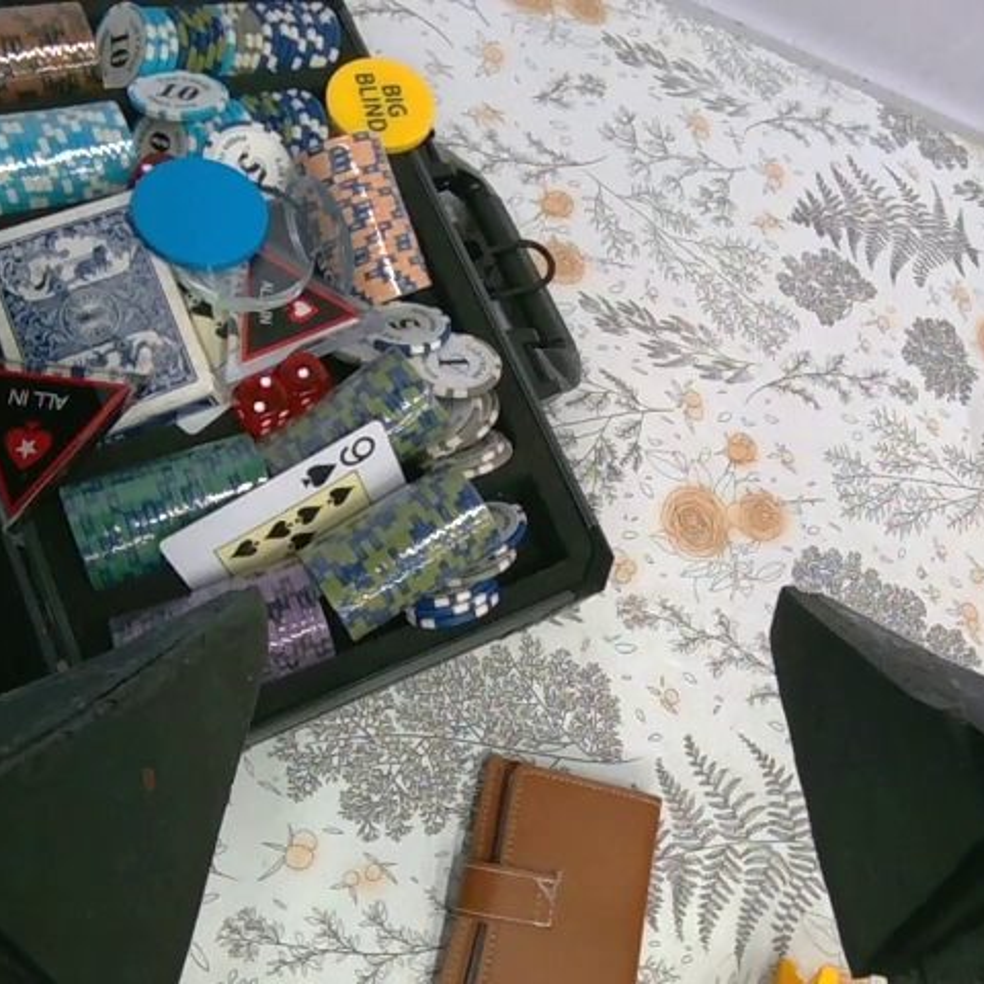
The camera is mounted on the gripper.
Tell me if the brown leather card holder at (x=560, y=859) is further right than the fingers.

yes

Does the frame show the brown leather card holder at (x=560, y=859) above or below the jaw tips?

The brown leather card holder at (x=560, y=859) appears below the jaw tips in the frame.

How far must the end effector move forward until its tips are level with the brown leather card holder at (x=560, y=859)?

The brown leather card holder at (x=560, y=859): 4 cm.

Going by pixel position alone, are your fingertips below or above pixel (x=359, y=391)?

The fingertips appear below pixel (x=359, y=391) in the image.

